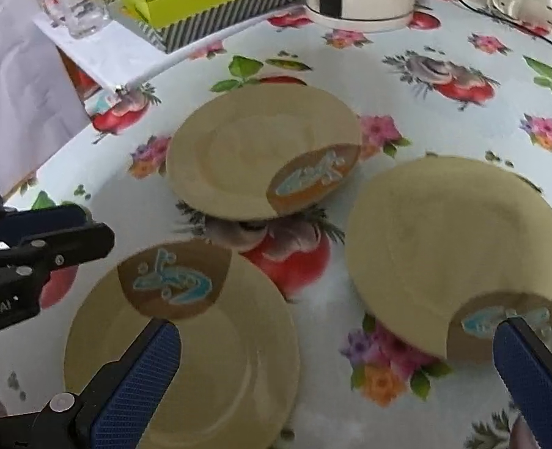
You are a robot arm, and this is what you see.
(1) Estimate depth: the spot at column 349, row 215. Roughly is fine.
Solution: Approx. 9 in
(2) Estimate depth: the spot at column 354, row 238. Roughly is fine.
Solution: Approx. 8 in
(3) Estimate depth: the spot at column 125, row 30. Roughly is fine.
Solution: Approx. 20 in
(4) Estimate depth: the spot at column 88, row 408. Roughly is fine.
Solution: Approx. 3 in
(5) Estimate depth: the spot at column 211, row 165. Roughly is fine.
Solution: Approx. 11 in
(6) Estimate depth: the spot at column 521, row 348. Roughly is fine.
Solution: Approx. 3 in
